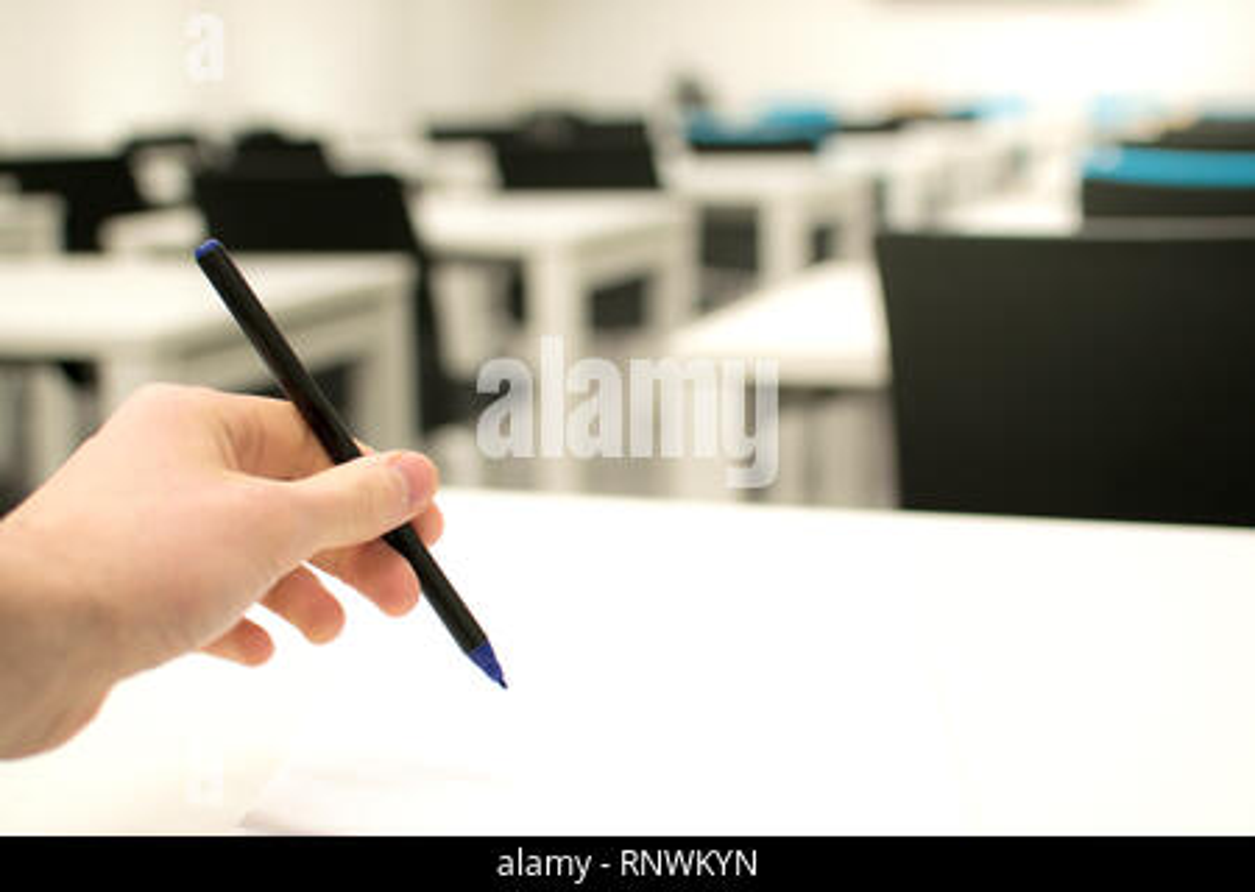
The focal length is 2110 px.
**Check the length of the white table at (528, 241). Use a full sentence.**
The longest side of the white table at (528, 241) is approximately 1.24 m.

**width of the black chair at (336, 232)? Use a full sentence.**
Measured across, the black chair at (336, 232) comes to 0.43 m.

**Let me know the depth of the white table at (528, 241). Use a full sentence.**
The photo places the white table at (528, 241) at a depth of 4.29 m.

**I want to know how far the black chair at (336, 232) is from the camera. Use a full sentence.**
The depth of the black chair at (336, 232) is 4.00 m.

